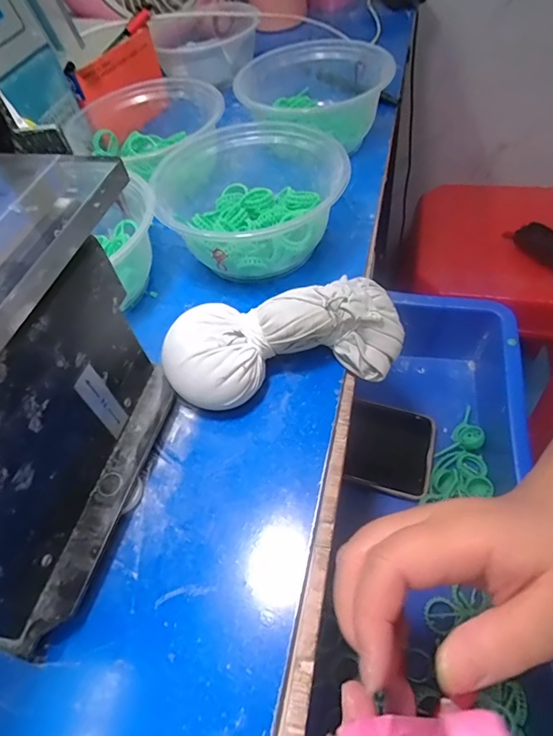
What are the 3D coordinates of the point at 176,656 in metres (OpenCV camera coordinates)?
(-0.044, 0.127, 0.197)

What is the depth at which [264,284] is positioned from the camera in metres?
0.327

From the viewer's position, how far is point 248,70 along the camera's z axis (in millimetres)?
400

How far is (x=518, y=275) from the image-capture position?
0.683 metres

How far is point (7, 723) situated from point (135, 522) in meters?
0.093

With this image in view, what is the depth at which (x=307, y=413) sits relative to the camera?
26.0 cm

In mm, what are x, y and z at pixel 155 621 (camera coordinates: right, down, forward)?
(-56, 117, 206)

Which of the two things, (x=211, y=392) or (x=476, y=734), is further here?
(x=211, y=392)

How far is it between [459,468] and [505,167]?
0.718m

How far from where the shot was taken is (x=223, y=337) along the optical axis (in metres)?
0.253

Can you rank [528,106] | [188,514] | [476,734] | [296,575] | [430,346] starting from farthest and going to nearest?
1. [528,106]
2. [430,346]
3. [188,514]
4. [296,575]
5. [476,734]

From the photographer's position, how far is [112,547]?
0.229 m

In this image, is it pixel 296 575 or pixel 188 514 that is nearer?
pixel 296 575

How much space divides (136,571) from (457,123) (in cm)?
89.1

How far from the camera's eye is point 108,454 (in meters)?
0.240

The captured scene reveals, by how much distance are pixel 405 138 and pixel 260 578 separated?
0.739 m

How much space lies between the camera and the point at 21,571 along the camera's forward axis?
0.190 meters

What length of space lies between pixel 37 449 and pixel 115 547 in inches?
2.88

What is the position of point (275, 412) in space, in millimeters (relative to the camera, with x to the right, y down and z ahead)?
(-1, 26, 262)

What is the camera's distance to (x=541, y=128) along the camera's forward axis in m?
0.733

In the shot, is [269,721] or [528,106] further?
[528,106]

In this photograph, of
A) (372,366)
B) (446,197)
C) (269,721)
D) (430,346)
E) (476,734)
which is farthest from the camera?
(446,197)

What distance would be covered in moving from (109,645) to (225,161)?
328 mm
